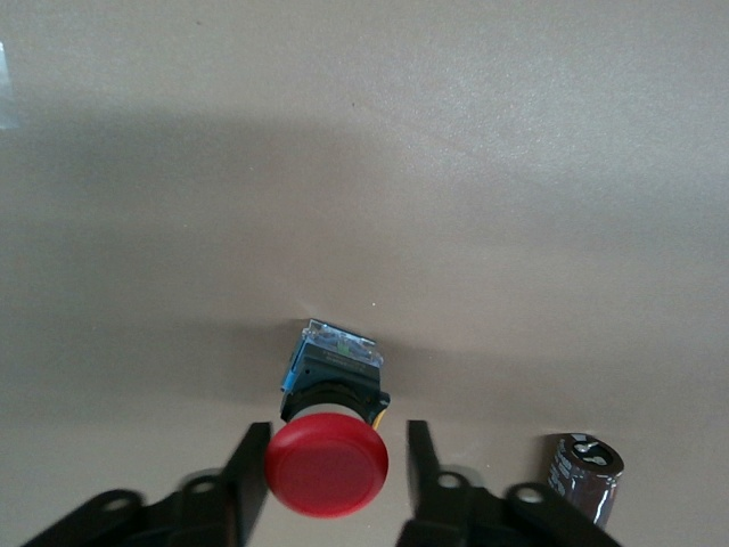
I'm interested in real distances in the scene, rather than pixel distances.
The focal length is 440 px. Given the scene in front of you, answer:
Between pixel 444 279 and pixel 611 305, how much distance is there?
0.081 metres

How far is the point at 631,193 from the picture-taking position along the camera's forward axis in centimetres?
18.8

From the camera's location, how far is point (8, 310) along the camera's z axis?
190 mm

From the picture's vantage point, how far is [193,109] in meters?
0.169

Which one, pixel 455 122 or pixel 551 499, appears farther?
pixel 455 122

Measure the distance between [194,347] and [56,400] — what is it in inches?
2.83

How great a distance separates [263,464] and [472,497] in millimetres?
69

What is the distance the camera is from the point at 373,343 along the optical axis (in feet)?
0.661

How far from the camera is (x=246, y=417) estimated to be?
213mm

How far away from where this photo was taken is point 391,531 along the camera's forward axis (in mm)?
241

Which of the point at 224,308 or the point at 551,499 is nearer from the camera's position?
the point at 551,499

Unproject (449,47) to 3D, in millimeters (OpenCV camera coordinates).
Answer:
(31, -88, 166)

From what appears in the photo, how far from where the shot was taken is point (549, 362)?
21.2 centimetres

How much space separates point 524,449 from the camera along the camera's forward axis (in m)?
0.228

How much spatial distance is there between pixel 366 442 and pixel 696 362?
0.185 m

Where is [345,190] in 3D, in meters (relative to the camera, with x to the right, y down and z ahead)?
(-0.009, -0.036, 0.181)

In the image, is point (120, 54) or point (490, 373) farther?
point (490, 373)

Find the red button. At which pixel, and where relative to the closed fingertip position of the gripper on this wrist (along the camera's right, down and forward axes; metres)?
(327, 465), offset (-0.002, -0.007, -0.034)
